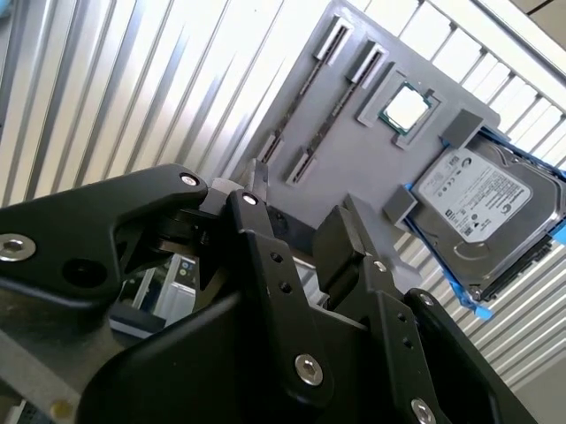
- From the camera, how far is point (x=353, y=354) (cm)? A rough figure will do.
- 8 cm
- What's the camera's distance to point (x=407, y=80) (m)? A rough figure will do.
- 0.31 m
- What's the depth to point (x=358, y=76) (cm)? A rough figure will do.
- 30 cm
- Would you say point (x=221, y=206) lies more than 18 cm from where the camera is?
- No
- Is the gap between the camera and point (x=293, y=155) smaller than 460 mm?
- Yes
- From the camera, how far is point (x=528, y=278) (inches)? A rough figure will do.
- 18 in
